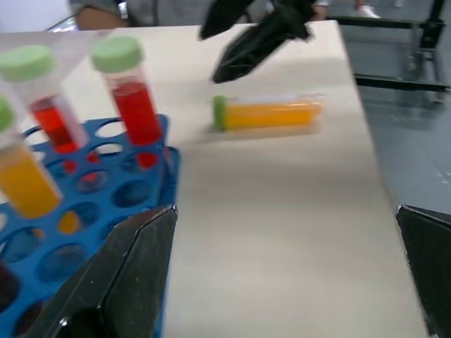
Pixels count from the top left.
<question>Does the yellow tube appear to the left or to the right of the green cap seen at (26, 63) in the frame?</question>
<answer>Right</answer>
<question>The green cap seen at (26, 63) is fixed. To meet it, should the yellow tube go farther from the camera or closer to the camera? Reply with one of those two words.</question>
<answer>Closer</answer>
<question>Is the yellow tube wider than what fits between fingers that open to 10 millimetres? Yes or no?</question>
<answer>Yes</answer>
